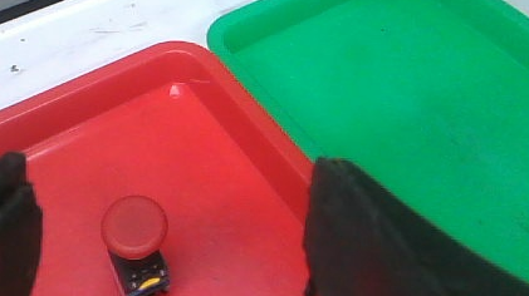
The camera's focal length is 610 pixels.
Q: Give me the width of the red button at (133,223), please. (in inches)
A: Approx. 1.4 in.
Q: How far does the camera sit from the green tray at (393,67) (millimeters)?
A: Approx. 543 mm.
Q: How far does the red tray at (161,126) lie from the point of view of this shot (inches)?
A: Approx. 19.5 in.
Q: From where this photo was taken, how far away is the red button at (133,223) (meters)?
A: Approx. 0.352 m.
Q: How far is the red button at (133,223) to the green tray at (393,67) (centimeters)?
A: Approx. 30.0 cm.
